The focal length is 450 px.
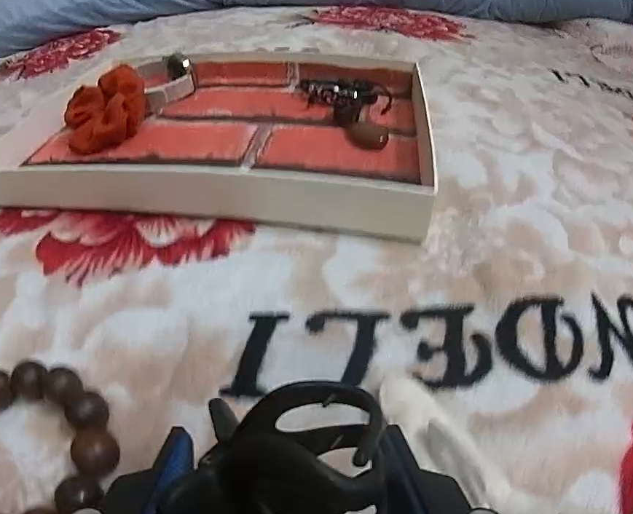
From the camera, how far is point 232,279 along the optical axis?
0.23m

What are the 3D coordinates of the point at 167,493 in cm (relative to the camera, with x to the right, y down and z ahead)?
(-3.0, 4.7, 7.8)

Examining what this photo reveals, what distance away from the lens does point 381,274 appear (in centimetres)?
23.1

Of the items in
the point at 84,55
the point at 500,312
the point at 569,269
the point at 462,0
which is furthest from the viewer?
the point at 462,0

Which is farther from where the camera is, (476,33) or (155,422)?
(476,33)

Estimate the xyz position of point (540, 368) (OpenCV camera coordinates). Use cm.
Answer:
(10.2, 4.7, 18.1)

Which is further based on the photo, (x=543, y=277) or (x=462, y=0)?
(x=462, y=0)

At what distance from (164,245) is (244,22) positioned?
0.57 metres

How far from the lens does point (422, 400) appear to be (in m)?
0.16

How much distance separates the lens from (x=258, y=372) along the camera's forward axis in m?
0.18

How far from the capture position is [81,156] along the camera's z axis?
0.33 m

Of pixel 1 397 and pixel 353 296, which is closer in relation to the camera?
pixel 1 397

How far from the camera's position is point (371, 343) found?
0.647ft

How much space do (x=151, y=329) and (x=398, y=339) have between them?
0.12 m

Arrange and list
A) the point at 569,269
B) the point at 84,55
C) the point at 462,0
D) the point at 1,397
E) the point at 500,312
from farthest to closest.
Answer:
the point at 462,0 > the point at 84,55 > the point at 569,269 > the point at 500,312 > the point at 1,397

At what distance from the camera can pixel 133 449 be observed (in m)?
0.15

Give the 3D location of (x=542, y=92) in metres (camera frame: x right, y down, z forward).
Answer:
(0.260, -0.197, 0.448)

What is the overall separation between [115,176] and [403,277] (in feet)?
0.58

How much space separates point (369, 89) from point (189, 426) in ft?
1.13

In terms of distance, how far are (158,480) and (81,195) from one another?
233 millimetres

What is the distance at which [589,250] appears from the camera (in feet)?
0.79

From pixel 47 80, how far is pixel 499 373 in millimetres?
651

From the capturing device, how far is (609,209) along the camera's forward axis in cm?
27.8
